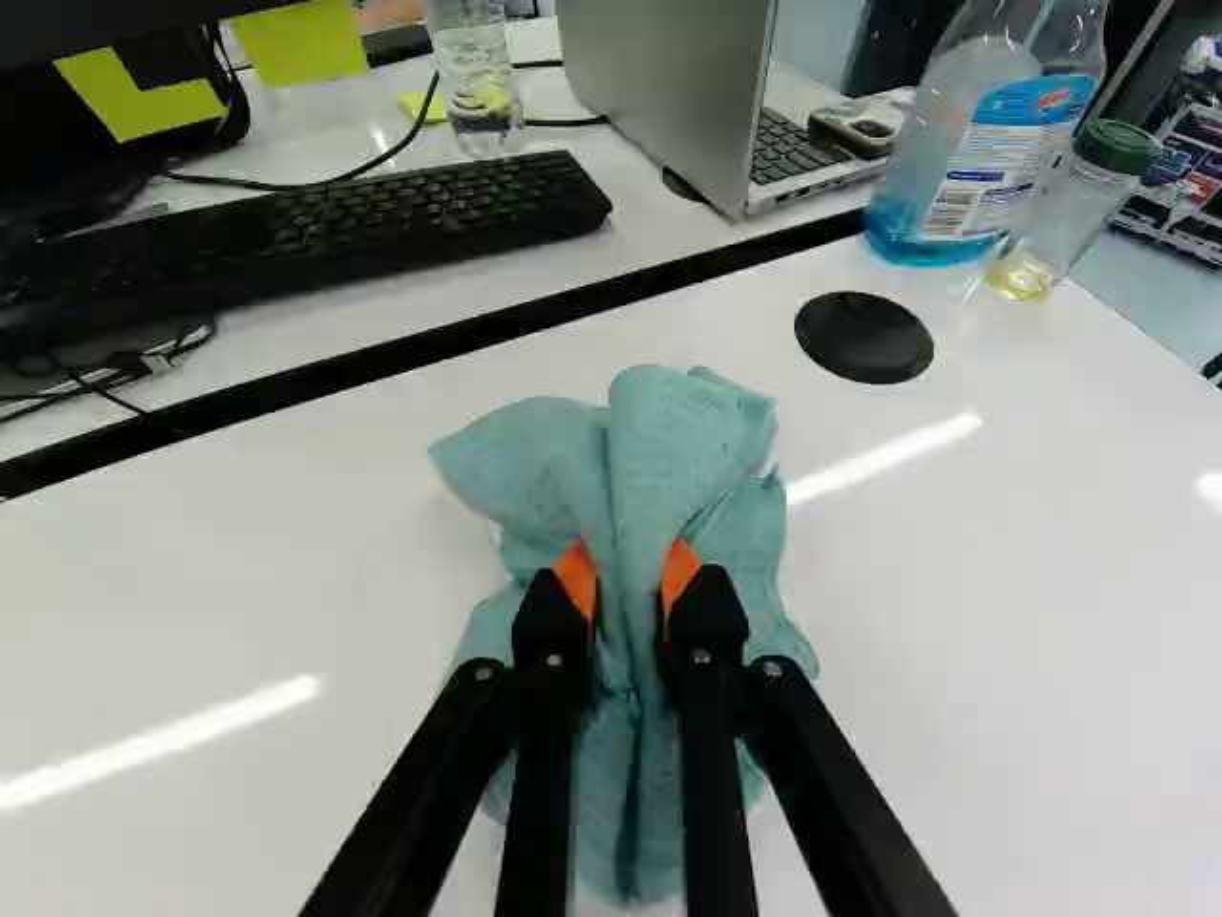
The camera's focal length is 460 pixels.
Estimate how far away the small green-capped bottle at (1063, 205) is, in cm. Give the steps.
Actual size ≈ 4.5 cm
Endpoints: (1041, 189), (1101, 231)
Size in pixels = sqrt((1101 - 1041)^2 + (231 - 189)^2) = 73 px
Distance from the camera = focal length * actual size / size in pixels = 460 * 4.5 / 73 = 28.4 cm
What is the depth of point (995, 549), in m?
0.230
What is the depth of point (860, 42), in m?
1.801
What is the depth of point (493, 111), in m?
0.391
